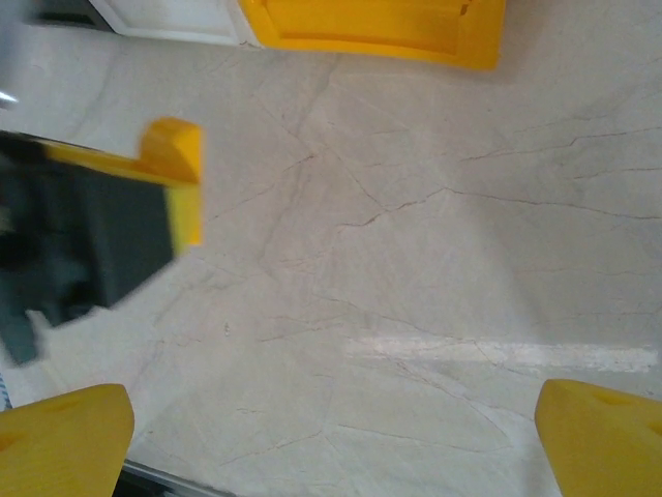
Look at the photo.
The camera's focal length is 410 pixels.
Q1. Which one is less deep in the scene, the table at 433,260 or the yellow-orange bin at 372,26? Reply in plain English.
A1. The closer one is the yellow-orange bin.

Q2. Which one is less deep in the scene, pixel 136,253 or pixel 177,51? Reply in plain English.
A2. The closer one is pixel 136,253.

Q3. Which one is less deep in the scene, pixel 329,254 or pixel 30,111? Reply in plain English.
A3. The closer one is pixel 329,254.

Q4. Which one is less deep in the scene, pixel 434,462 or pixel 149,63? Reply in plain English.
A4. The closer one is pixel 434,462.

Q5. If you measured straight from pixel 149,63 to pixel 177,51 with a ruler, what would you get? Roughly is fine. Reply in plain English.
A5. approx 3 centimetres

